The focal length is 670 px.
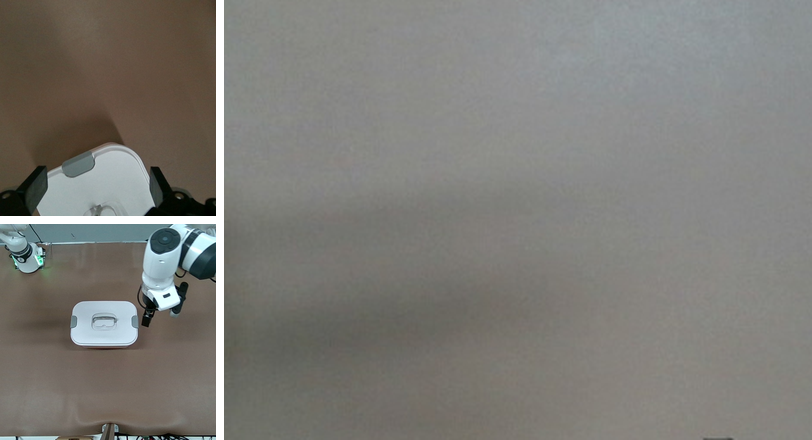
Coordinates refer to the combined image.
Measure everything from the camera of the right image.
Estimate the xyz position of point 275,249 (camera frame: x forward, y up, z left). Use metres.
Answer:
(0.632, -0.027, 0.225)

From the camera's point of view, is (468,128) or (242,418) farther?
(242,418)

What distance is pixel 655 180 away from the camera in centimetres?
60.1

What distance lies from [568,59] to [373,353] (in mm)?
330

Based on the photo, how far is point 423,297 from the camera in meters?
0.633

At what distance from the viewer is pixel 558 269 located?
62.2cm

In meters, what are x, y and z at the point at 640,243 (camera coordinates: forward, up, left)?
(0.613, -0.022, -0.113)

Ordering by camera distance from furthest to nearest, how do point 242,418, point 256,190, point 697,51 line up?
point 242,418
point 256,190
point 697,51

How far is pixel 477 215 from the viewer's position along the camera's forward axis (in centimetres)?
61.6

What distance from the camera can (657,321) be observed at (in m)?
0.626

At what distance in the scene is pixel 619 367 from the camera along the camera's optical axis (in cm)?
63.6

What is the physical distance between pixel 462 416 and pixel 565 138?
11.27 inches

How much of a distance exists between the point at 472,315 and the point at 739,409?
0.274 m

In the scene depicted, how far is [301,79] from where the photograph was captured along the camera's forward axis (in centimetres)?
60.2

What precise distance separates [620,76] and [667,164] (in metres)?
0.089

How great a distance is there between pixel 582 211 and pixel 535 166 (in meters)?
0.059

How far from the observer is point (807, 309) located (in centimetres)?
61.6

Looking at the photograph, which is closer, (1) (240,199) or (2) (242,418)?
(1) (240,199)

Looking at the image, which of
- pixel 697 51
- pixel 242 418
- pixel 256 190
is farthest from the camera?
pixel 242 418

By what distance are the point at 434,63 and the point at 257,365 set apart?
33.4 centimetres

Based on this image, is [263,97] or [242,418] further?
[242,418]

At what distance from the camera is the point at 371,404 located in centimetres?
65.5

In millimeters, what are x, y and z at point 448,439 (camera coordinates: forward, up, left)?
(658, -214, 68)
